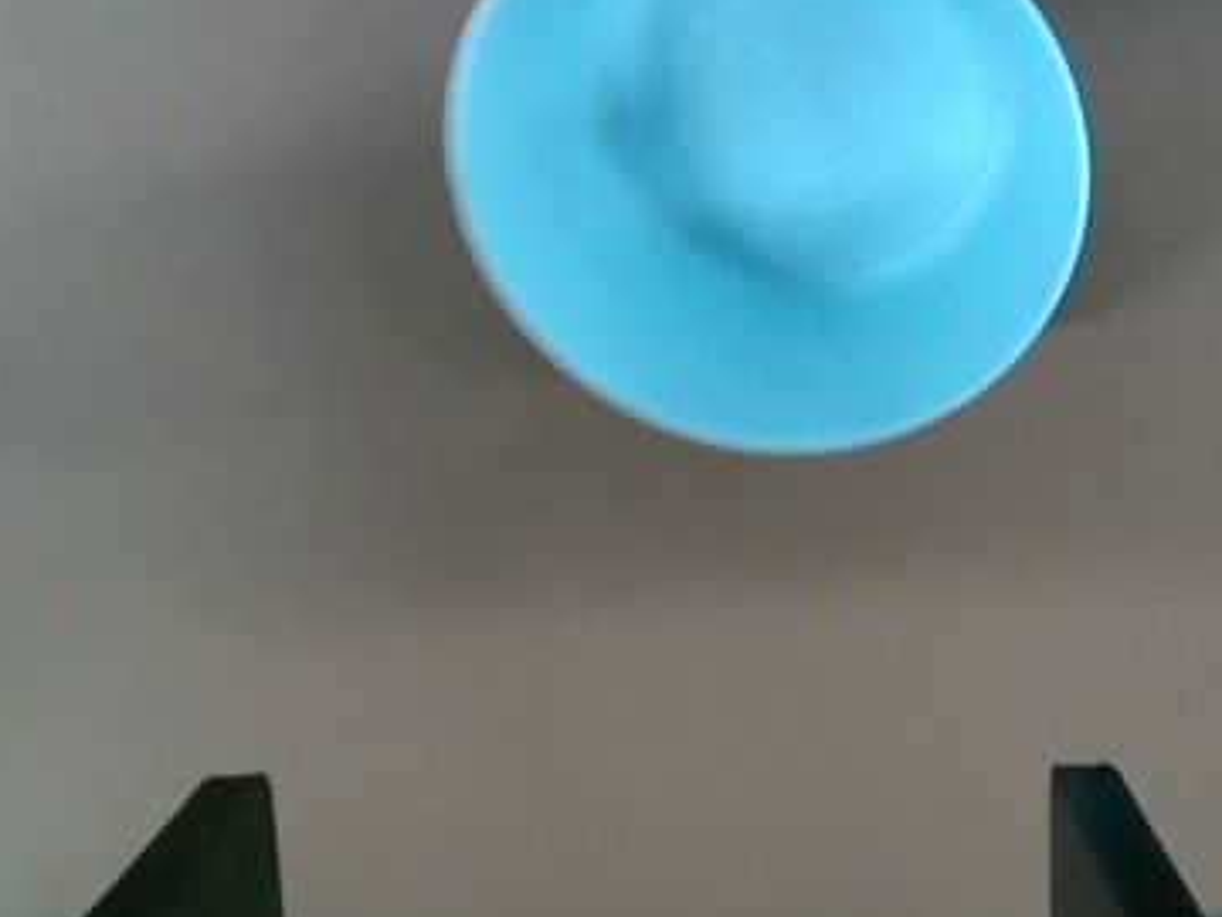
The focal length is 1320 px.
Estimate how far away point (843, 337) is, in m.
0.30
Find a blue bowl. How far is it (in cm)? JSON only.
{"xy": [768, 154], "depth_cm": 29.5}
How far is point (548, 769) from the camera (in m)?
0.42
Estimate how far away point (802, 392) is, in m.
0.29
